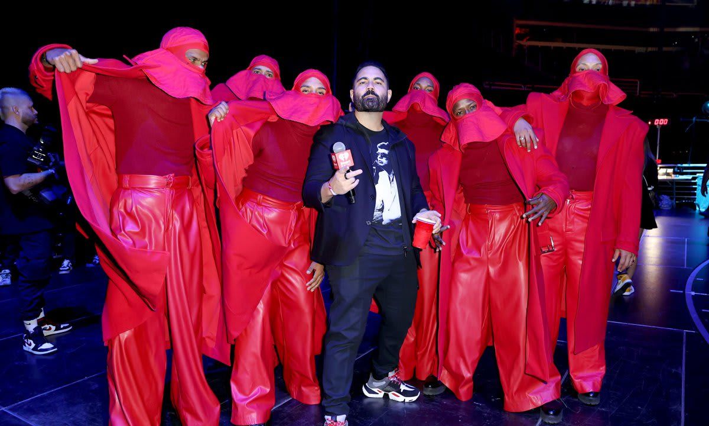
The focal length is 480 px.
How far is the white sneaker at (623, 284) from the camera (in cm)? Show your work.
Edges: (623, 273), (623, 296)
Actual size across the view ~ 24.9 cm
Size in the image = 296 - 273 = 23 px
Distance from the camera = focal length * actual size / size in the image = 480 * 24.9 / 23 = 519.7 cm
